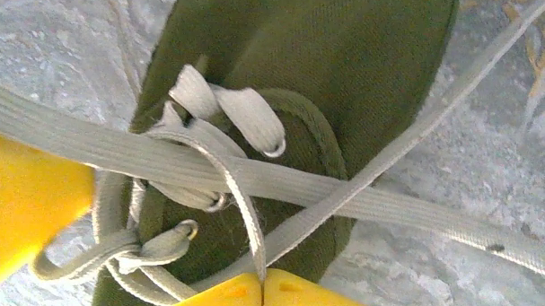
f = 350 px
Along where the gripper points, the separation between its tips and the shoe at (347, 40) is 4.5 cm.
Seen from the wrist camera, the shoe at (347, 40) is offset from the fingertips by 2.7 cm to the right.
